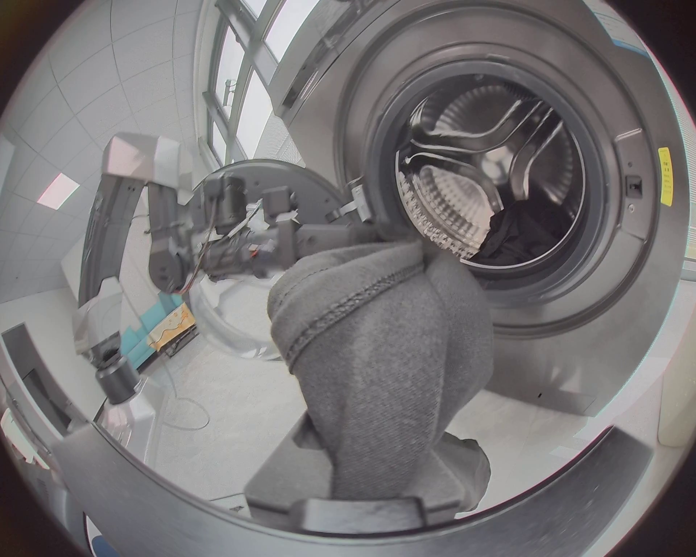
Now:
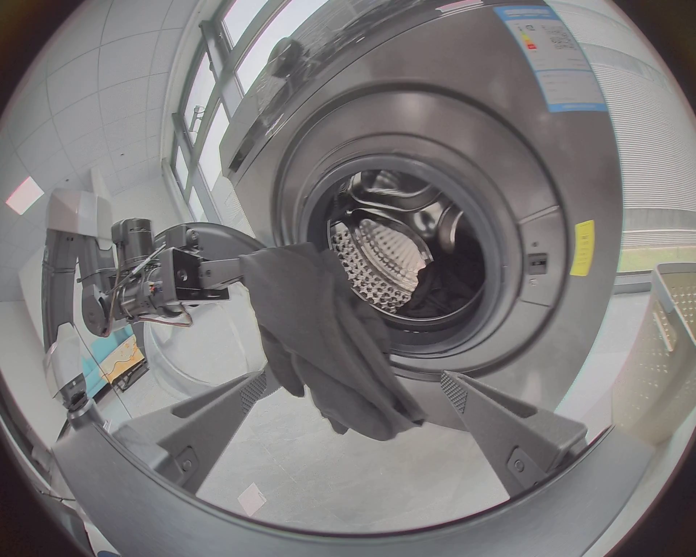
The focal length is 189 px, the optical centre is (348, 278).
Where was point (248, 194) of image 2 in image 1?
[305, 128]
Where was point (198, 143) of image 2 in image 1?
[234, 116]
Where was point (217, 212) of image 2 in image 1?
hidden
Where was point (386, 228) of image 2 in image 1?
[450, 174]
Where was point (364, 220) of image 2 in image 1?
[426, 167]
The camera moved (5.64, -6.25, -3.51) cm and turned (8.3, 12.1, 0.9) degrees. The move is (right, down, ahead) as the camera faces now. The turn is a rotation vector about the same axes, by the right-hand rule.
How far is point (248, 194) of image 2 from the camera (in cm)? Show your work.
In image 1: (305, 128)
Lens distortion: too large to triangulate
Depth by eye ≈ 33.6 cm
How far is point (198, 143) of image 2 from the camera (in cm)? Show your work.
In image 1: (234, 116)
Lens distortion: too large to triangulate
Depth by eye ≈ 145.1 cm
